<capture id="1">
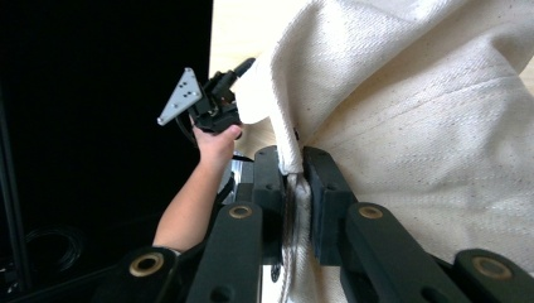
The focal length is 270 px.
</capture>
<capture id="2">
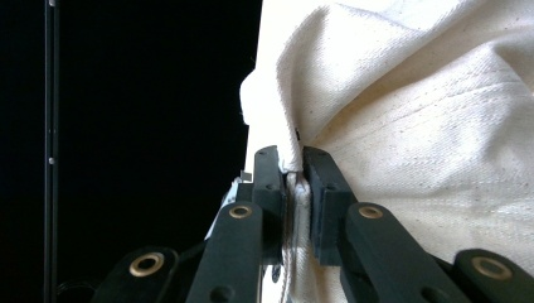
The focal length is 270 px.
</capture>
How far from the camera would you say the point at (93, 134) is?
Seen from the camera, the point at (93, 134) lies at a depth of 1046 millimetres.
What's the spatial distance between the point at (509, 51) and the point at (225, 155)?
The 3D distance between the point at (509, 51) and the point at (225, 155) comes to 1160 millimetres.
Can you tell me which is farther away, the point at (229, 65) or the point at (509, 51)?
Out of the point at (229, 65) and the point at (509, 51), the one further from the camera is the point at (229, 65).
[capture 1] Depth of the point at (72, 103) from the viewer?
The point at (72, 103) is at a depth of 1014 millimetres.
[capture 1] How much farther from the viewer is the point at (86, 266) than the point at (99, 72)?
The offset in depth of the point at (86, 266) relative to the point at (99, 72) is 264 millimetres.
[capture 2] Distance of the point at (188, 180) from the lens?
The point at (188, 180) appears at a camera distance of 1221 millimetres.
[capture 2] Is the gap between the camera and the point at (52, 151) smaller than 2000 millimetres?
yes
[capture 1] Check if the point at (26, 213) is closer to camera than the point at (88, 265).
yes
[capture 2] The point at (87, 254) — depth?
The photo places the point at (87, 254) at a depth of 1140 millimetres.
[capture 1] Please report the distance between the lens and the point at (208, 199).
From where the picture was taken, the point at (208, 199) is about 530 millimetres away.
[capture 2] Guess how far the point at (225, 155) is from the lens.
The distance between the lens and the point at (225, 155) is 1256 millimetres.
